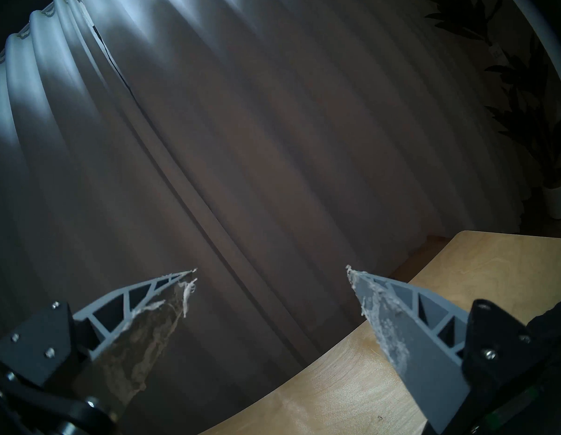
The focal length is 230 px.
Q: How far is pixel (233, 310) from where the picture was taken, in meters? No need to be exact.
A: The camera is separated from pixel (233, 310) by 0.88 meters.
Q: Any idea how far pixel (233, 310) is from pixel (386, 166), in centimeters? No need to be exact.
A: The actual distance between pixel (233, 310) and pixel (386, 166) is close to 94 centimeters.
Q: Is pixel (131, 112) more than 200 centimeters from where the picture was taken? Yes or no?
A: no
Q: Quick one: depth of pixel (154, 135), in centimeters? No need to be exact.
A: Pixel (154, 135) sits 84 centimeters from the camera.
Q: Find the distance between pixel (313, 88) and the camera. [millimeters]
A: The camera is separated from pixel (313, 88) by 973 millimeters.
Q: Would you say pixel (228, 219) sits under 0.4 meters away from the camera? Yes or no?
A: no
